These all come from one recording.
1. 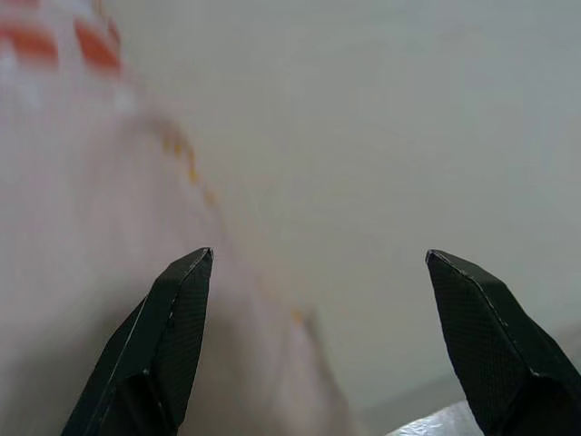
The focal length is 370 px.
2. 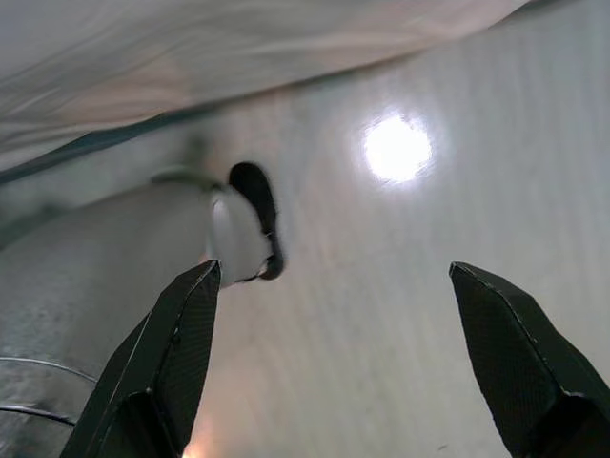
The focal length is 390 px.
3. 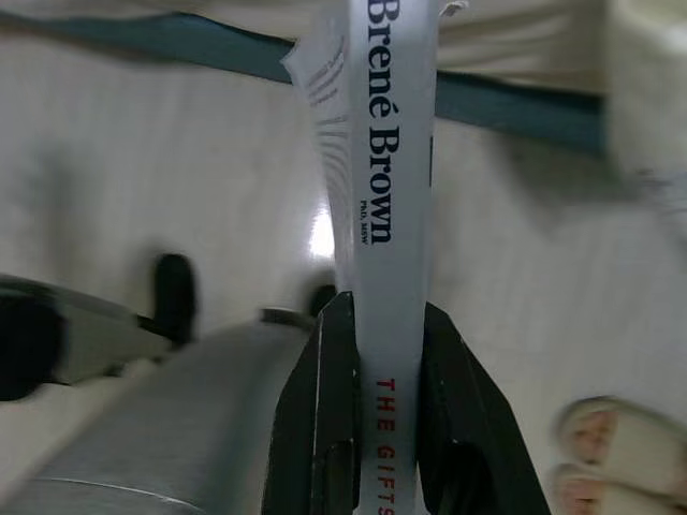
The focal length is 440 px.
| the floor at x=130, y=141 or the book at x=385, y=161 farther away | The floor. |
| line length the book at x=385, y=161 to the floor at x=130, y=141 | 68 centimeters. |
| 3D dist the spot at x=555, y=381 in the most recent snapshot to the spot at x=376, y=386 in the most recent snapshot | 63 centimeters. |
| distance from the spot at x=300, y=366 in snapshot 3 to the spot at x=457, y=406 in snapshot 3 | 3 centimeters. |
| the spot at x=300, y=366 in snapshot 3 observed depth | 8 centimeters. |
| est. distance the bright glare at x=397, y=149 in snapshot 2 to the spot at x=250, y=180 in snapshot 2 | 23 centimeters. |
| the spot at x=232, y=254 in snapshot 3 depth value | 63 centimeters. |
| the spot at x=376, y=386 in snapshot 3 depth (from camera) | 8 centimeters. |
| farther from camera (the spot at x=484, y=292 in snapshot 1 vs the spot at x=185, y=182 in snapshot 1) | The spot at x=185, y=182 in snapshot 1. |
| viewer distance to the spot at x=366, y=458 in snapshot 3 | 8 centimeters. |
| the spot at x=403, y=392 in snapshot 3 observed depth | 8 centimeters. |
